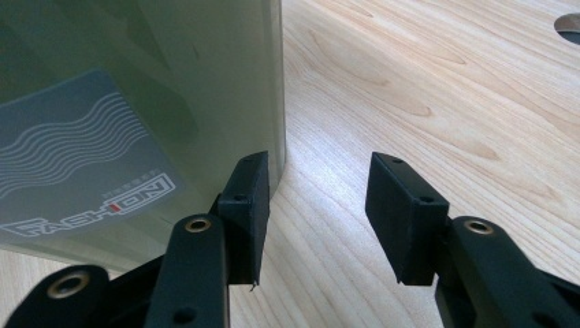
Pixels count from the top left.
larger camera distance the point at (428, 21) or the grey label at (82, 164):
the point at (428, 21)
